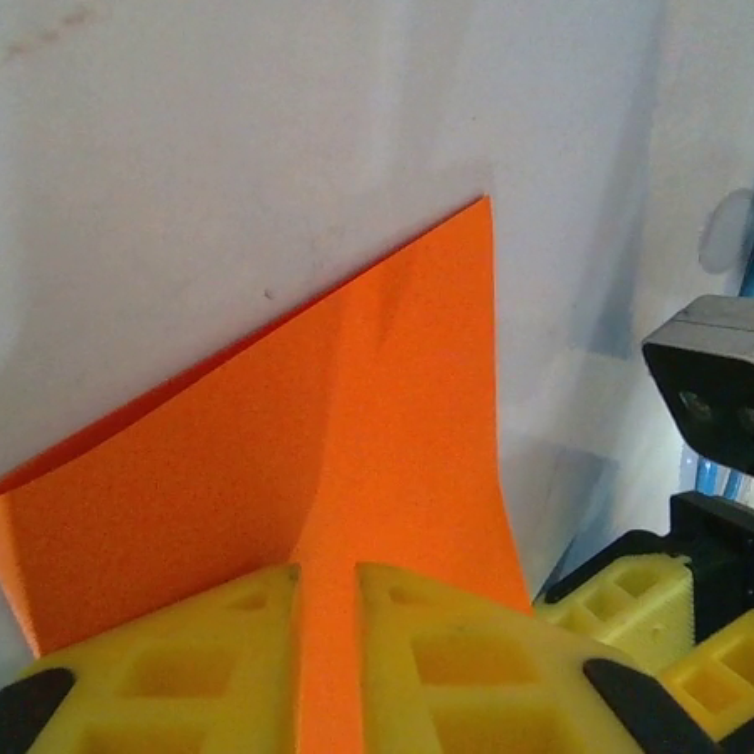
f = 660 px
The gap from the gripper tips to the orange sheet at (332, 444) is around 2.2 cm.
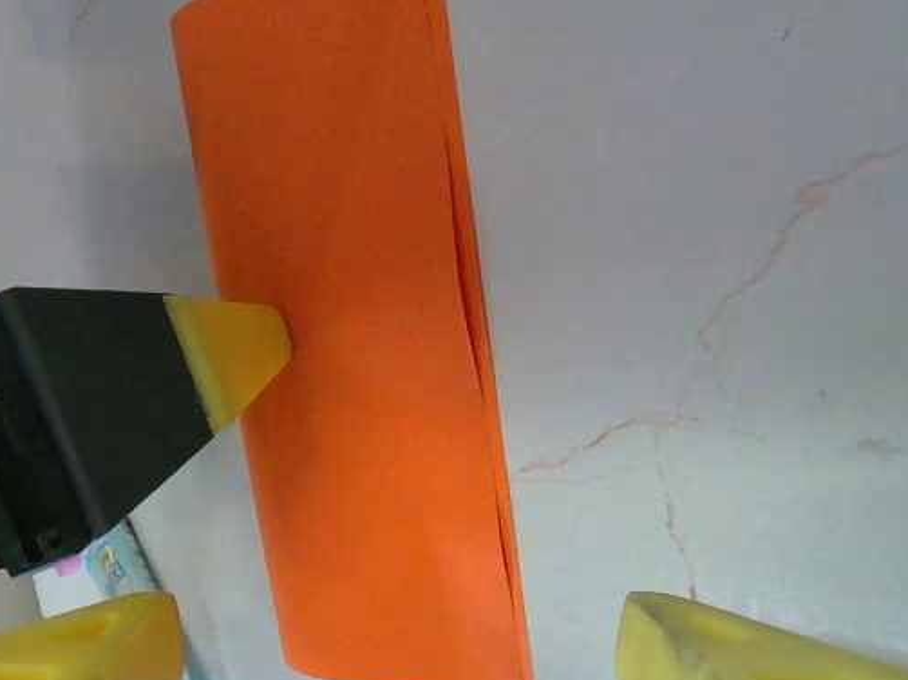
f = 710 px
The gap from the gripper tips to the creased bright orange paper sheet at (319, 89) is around 14.8 cm.
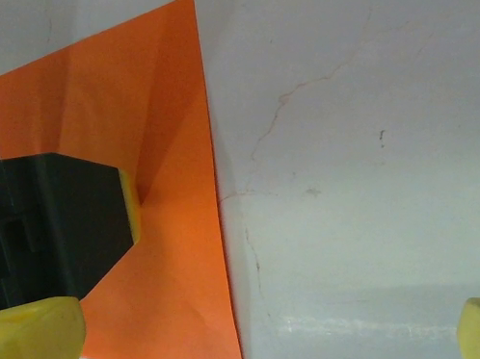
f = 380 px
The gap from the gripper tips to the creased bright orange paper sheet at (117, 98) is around 15.8 cm.
